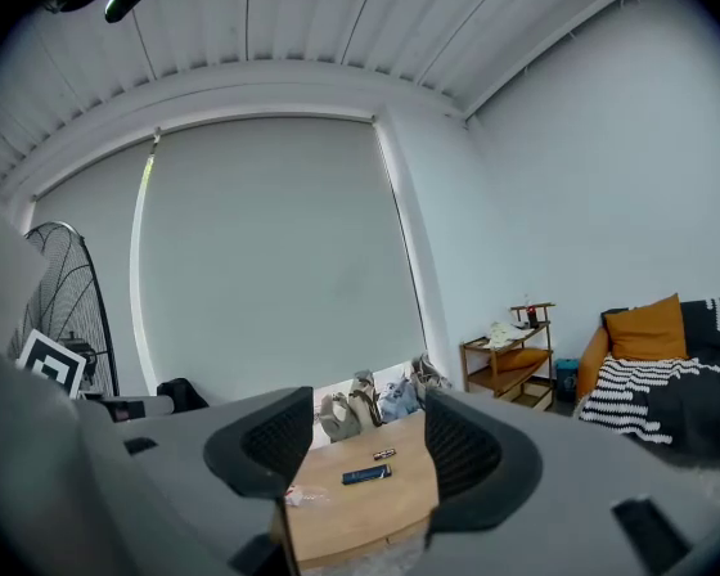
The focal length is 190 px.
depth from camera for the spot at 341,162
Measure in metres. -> 1.231 metres.
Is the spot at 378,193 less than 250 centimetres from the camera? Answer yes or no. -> Yes.
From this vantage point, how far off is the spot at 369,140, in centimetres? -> 133.9 centimetres.
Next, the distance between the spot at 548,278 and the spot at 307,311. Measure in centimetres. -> 183.0 centimetres.
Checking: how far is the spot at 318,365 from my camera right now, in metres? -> 1.000 metres.
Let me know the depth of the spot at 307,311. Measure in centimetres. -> 103.0 centimetres.
